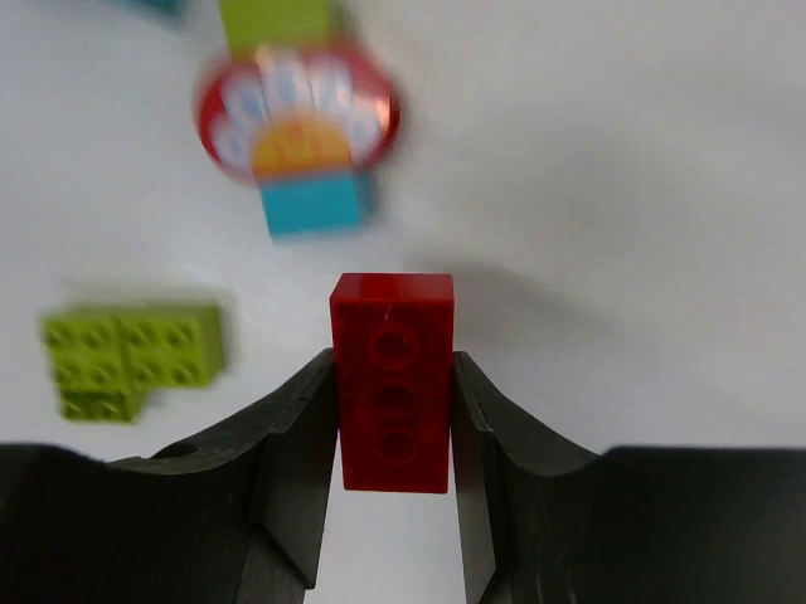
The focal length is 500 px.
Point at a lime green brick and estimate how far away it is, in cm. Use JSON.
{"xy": [253, 22], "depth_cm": 14.5}
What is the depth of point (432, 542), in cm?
23.7
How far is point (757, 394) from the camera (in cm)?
20.6
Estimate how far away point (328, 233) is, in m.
0.193
